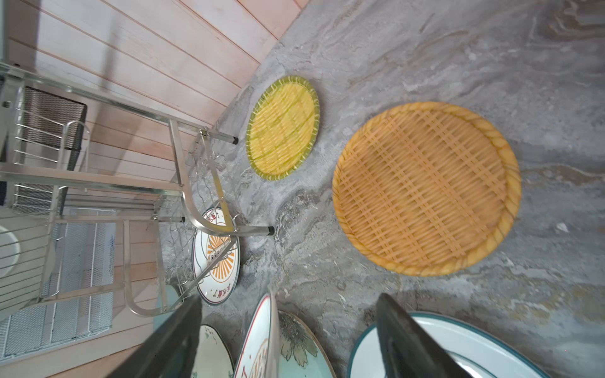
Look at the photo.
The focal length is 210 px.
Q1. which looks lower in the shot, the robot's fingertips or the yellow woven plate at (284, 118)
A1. the robot's fingertips

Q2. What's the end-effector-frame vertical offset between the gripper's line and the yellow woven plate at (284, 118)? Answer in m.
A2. 0.015 metres up

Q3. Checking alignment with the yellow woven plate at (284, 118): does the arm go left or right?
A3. left

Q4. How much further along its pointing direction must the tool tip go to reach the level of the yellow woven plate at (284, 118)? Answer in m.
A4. 0.354 metres

